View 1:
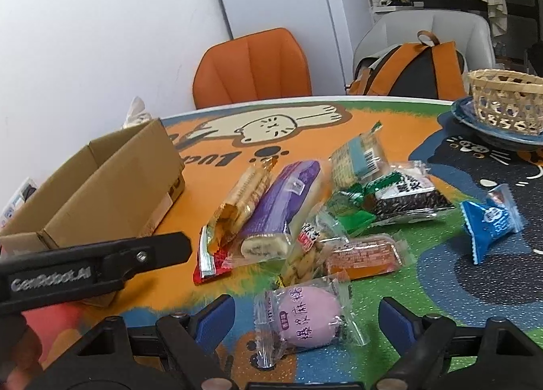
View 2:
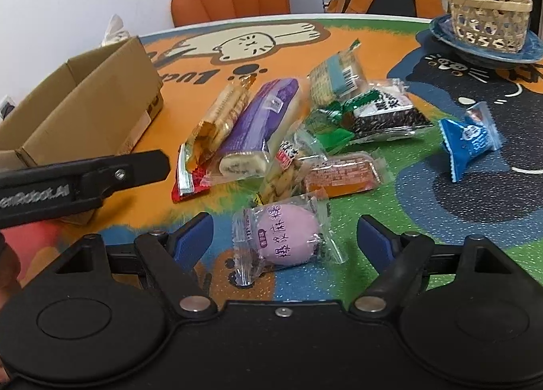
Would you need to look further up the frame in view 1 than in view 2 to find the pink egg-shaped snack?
No.

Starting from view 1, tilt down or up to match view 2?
Down.

